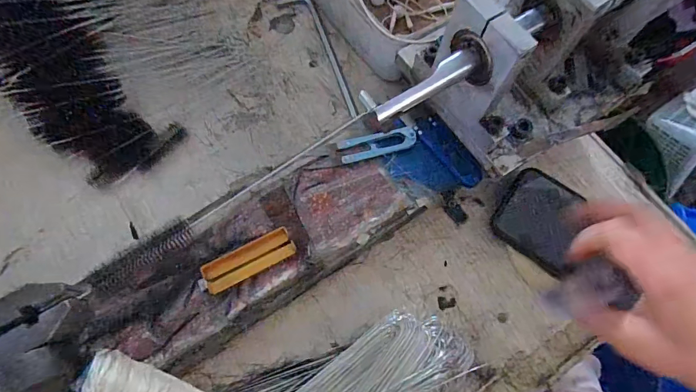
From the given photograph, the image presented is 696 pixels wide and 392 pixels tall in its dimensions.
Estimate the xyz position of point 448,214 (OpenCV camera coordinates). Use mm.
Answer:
(98, 18, 400)

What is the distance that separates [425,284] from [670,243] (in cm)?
18.3

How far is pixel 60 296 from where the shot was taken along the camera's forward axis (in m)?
0.215

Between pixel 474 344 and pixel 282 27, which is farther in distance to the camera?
pixel 282 27

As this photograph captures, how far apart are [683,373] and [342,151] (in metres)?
0.285

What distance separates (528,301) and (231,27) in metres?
0.421

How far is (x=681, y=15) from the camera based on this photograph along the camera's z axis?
2.809 feet

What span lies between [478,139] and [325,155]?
0.132m

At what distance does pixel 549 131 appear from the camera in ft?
1.137

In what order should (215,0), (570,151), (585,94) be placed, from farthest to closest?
(215,0) > (570,151) > (585,94)

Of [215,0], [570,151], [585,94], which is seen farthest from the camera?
[215,0]

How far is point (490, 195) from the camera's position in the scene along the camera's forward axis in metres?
0.402

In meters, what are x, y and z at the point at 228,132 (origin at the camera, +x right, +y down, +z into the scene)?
(-0.122, -0.065, 0.421)

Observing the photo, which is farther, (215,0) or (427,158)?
(215,0)

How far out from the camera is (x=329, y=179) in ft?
1.185

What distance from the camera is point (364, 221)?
1.142 ft

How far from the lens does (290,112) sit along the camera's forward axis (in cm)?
43.3

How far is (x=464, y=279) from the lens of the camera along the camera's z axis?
1.244ft

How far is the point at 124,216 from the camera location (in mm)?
387

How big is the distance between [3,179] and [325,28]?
35.8 centimetres

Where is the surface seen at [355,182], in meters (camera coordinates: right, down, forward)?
(0.006, -0.012, 0.360)

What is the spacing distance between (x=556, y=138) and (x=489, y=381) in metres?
0.214
